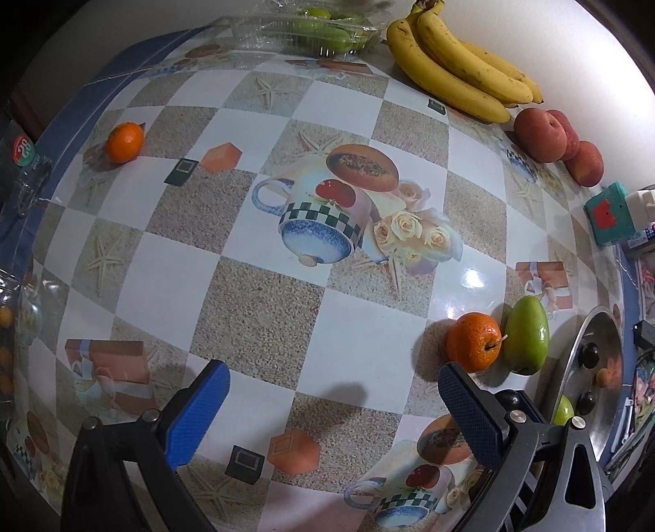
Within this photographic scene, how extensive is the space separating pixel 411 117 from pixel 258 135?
13.5 cm

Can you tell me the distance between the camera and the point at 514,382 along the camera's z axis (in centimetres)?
15.1

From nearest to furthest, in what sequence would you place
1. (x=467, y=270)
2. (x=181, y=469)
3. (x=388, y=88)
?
1. (x=181, y=469)
2. (x=467, y=270)
3. (x=388, y=88)

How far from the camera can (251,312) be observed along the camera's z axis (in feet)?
0.45

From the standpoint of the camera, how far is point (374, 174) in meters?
0.17

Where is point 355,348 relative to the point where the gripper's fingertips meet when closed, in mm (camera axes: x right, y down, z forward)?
(14, 0, 11)

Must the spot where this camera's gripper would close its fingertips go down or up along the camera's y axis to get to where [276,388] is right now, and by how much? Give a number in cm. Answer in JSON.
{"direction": "down", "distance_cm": 2.1}

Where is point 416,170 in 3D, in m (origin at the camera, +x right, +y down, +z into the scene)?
(0.065, -0.091, 0.170)

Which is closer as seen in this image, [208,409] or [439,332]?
[208,409]

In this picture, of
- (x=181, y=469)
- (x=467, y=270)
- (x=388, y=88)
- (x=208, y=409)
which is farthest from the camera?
(x=388, y=88)

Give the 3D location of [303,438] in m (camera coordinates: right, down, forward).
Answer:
(-0.016, 0.087, 0.126)

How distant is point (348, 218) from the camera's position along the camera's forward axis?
0.15 meters

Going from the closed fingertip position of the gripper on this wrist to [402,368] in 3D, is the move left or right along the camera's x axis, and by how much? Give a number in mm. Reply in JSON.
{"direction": "right", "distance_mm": 43}

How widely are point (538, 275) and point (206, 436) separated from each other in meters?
0.29

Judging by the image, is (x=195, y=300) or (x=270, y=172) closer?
(x=195, y=300)

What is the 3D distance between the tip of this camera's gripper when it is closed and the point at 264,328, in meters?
0.04

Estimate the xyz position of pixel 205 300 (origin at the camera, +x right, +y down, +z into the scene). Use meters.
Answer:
(-0.074, 0.008, 0.135)

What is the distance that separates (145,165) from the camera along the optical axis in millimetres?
145

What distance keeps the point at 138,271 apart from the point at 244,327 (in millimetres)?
86

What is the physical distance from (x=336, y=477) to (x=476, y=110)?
34.9 cm

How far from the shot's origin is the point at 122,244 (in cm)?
13.2

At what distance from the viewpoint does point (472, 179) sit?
17.6 cm

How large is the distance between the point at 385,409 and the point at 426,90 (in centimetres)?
30.1

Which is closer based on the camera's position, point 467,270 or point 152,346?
point 152,346

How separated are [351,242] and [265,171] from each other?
0.256ft

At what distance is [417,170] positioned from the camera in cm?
17.0

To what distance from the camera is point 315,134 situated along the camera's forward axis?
0.542 feet
